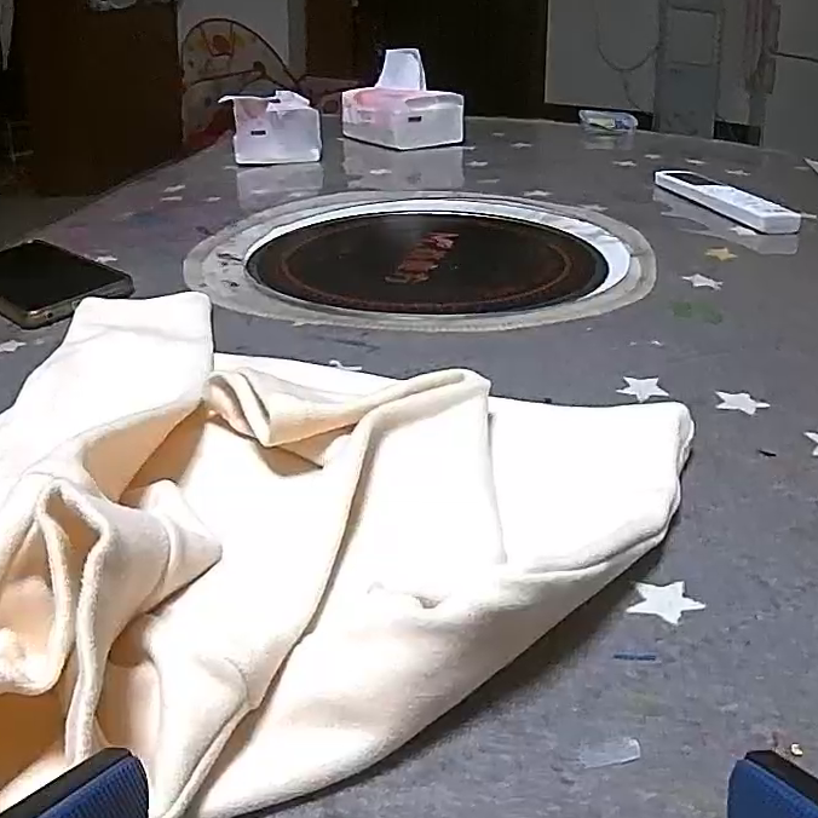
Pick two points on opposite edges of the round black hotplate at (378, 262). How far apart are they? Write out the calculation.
True size ≈ 23.8 cm
Endpoints: (248, 262), (605, 262)
Apparent size = 605 − 248 = 357 px
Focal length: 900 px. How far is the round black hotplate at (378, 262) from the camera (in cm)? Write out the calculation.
Depth = focal length × true size ÷ apparent size = 900 × 23.8 ÷ 357 = 60.0 cm
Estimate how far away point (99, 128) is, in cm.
349.7
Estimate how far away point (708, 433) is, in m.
0.373
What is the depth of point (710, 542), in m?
0.307
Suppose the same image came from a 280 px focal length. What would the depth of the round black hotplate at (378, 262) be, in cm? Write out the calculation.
Depth = focal length × true size ÷ apparent size = 280 × 23.8 ÷ 357 = 18.7 cm
